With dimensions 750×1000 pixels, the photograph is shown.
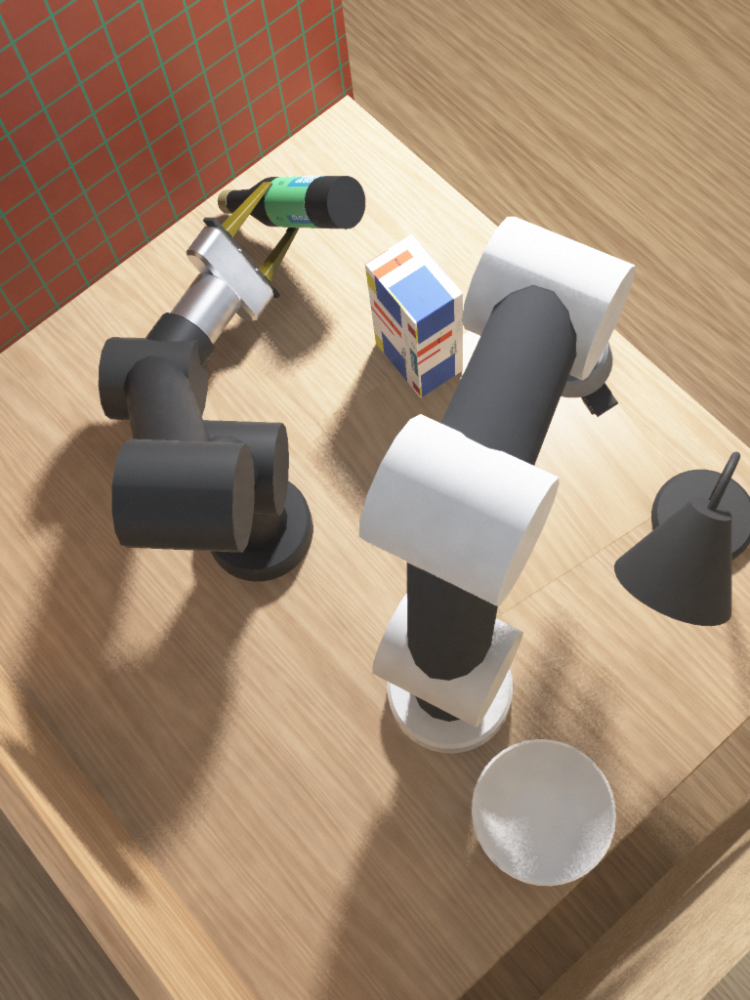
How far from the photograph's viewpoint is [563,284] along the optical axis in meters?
0.956

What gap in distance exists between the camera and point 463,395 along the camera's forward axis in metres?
0.901

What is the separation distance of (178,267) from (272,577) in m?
0.450

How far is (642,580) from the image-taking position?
1105mm

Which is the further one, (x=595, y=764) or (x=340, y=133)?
(x=340, y=133)

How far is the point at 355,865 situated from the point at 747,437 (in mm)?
1232

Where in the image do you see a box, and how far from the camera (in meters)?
(416,315), 1.287 meters

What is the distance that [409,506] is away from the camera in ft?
2.721

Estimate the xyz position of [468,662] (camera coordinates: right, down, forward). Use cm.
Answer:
(8.3, 14.5, 106.7)

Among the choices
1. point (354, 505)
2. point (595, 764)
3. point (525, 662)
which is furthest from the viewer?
point (354, 505)

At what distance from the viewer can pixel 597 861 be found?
118.4 cm

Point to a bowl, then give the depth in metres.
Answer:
(543, 812), 1.252 metres

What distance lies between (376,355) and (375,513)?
2.164 feet

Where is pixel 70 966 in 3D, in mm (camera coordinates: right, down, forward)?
(-480, 736, 1887)

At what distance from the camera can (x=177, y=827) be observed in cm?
127.6

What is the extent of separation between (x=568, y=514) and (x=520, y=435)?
0.519 meters

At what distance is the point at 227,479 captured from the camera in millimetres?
990

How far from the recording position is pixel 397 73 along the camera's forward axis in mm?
2508

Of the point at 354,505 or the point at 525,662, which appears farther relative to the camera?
the point at 354,505
